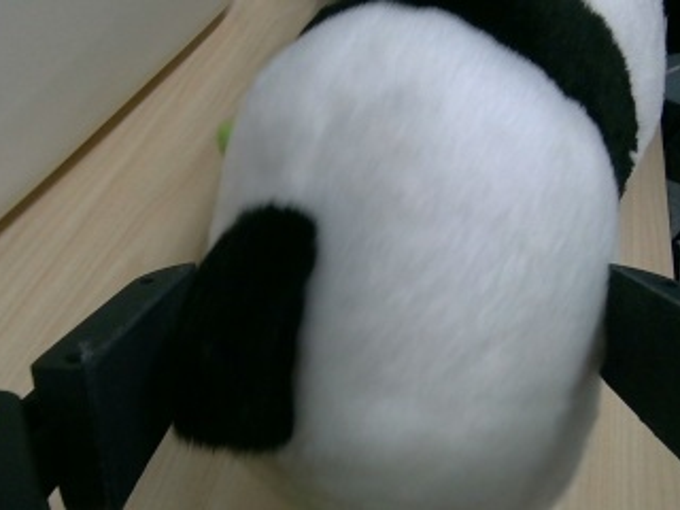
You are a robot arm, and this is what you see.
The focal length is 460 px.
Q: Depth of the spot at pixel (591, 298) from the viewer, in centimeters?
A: Its depth is about 8.7 centimeters.
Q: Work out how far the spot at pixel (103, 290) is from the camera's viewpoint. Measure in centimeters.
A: The depth is 19.9 centimeters.
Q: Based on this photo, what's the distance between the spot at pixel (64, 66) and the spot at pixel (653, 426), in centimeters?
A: The distance is about 22.9 centimeters.
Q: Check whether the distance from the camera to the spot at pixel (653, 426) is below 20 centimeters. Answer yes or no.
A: Yes.
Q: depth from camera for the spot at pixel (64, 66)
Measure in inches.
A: Somewhere near 7.5 inches.
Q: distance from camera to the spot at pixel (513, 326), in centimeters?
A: The spot at pixel (513, 326) sits about 9.2 centimeters away.
